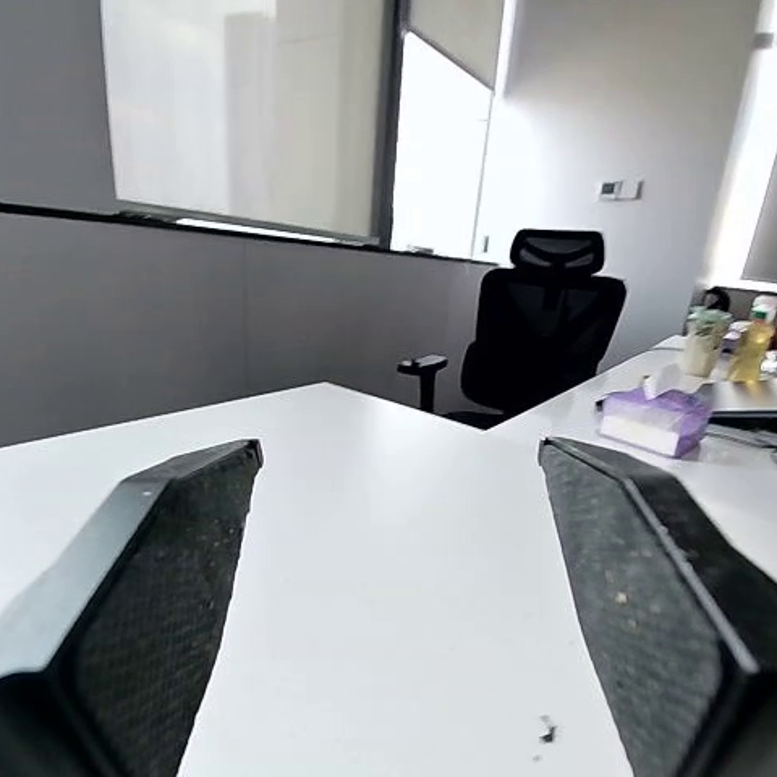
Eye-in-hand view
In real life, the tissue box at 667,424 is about 12.4 cm long.
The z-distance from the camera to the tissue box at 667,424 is 57.7 cm.
